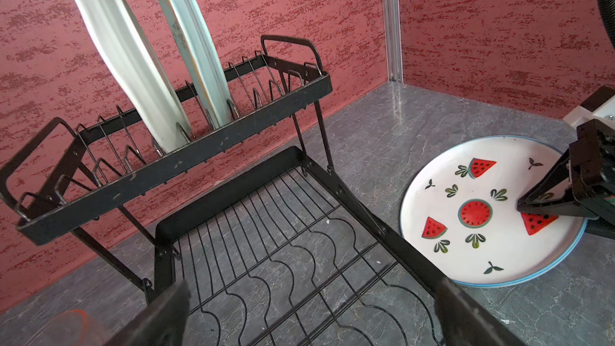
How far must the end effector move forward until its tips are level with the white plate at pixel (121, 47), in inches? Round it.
5 inches
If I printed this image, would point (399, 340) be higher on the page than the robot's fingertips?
no
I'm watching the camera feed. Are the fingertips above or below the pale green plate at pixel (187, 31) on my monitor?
below
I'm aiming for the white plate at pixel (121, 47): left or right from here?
left
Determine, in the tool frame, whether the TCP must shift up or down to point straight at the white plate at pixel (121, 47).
up
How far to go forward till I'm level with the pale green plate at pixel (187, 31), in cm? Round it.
14 centimeters
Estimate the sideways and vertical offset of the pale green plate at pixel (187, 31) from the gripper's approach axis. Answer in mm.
left 87 millimeters, up 80 millimeters
